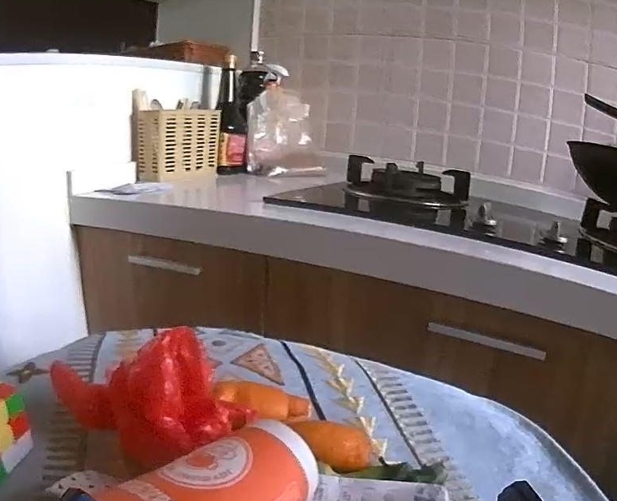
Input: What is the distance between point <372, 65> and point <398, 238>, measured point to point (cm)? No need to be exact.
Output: 69 centimetres
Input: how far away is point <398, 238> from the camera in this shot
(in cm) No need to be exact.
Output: 56 centimetres
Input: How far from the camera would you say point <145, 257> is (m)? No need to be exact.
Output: 0.74 metres
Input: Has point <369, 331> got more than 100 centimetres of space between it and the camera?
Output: Nope
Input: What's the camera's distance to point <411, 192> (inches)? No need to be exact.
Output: 32 inches
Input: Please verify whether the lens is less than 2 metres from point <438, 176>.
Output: Yep
